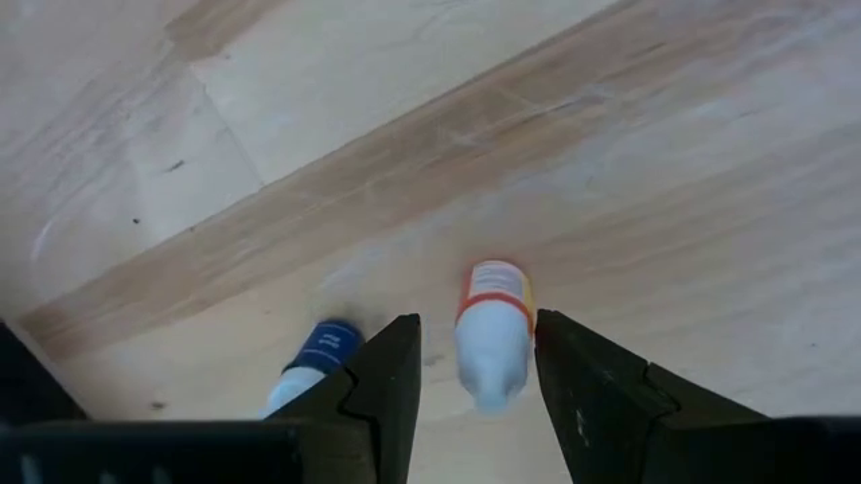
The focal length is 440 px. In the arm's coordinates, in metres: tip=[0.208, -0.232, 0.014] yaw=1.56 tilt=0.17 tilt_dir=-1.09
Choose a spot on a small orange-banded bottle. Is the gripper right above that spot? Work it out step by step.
Small orange-banded bottle: pixel (498, 308)
Where the gripper would land: (474, 321)
Gap right in the image: about 0.006 m
Gap up in the image: about 0.007 m
Image right, in the arm's axes = (cos(yaw), sin(yaw)) = (cos(1.56), sin(1.56)) = (0.011, 1.000)
Image up, in the arm's axes = (-sin(yaw), cos(yaw)) = (-1.000, 0.011)
Move = gap right * image right + gap up * image up = 0.006 * (0.011, 1.000) + 0.007 * (-1.000, 0.011) = (-0.007, 0.006) m
Target = tip + move = (0.208, -0.232) + (-0.007, 0.006) = (0.201, -0.226) m
Length of the move = sqrt((-0.007)^2 + 0.006^2) = 0.009 m
Lined up (within 0.02 m)? 0.009 < 0.02, so yes
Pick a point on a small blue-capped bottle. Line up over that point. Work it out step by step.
Small blue-capped bottle: pixel (337, 340)
Where the gripper would land: (474, 321)
Gap right in the image: about -0.041 m
Gap up in the image: about -0.016 m
Image right, in the arm's axes = (cos(yaw), sin(yaw)) = (cos(1.56), sin(1.56)) = (0.011, 1.000)
Image up, in the arm's axes = (-sin(yaw), cos(yaw)) = (-1.000, 0.011)
Move = gap right * image right + gap up * image up = -0.041 * (0.011, 1.000) + (-0.016) * (-1.000, 0.011) = (0.016, -0.041) m
Target = tip + move = (0.208, -0.232) + (0.016, -0.041) = (0.224, -0.273) m
Length of the move = sqrt(0.016^2 + (-0.041)^2) = 0.044 m
Lined up already (within 0.02 m)? 0.044 >= 0.02, so no
